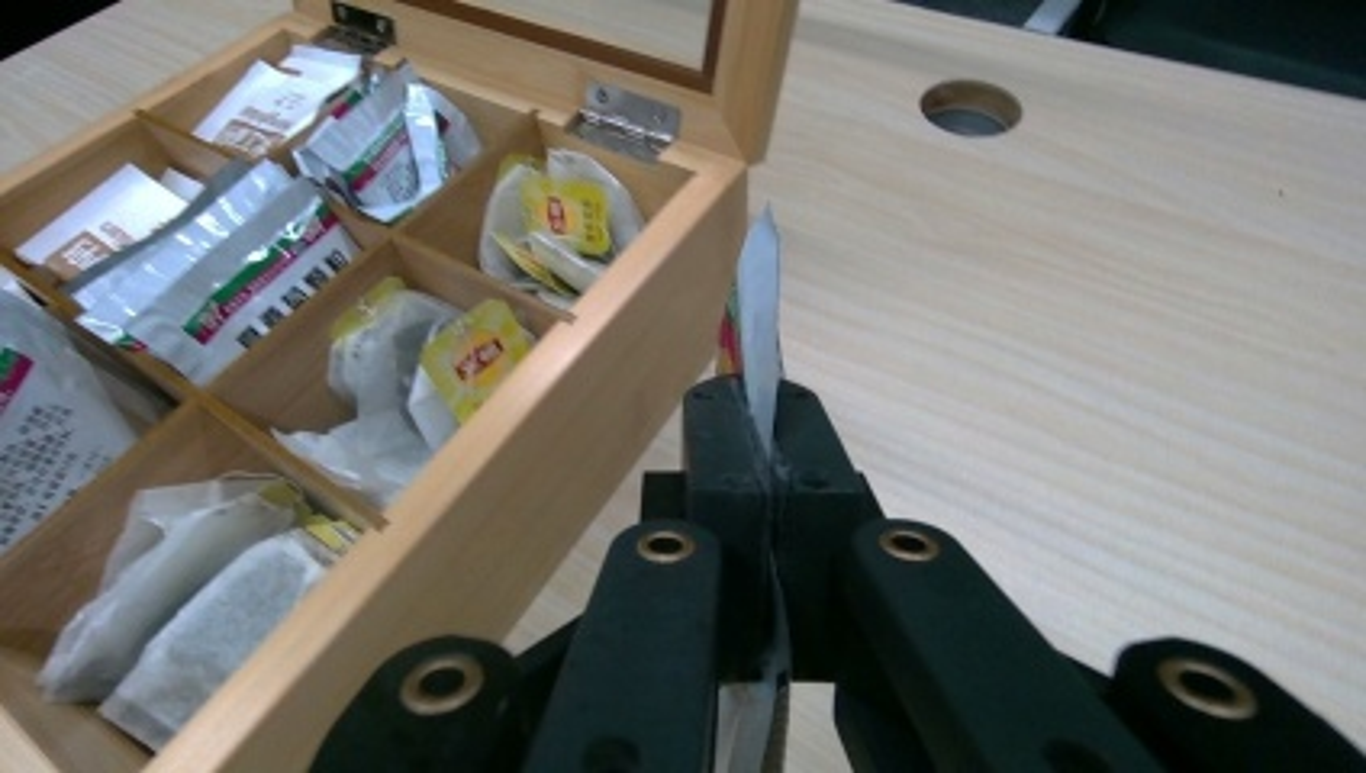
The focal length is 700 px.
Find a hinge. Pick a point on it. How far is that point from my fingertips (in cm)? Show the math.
Where the fingertips would meet: at (737, 426), depth ≈ 11.2 cm
Hinge: at (629, 120), depth ≈ 23.8 cm
Forward = object depth - fingertip depth = 23.8 - 11.2 = 12.6 cm
Right of the fingertips ≈ -2.6 cm
Down from the fingertips ≈ -9.7 cm
Distance = √(forward² + right² + down²) = √(12.6² + (-2.6)² + (-9.7)²) = 16.1 cm
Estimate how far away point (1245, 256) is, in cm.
28.4
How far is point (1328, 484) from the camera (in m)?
0.223
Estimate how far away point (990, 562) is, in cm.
21.8
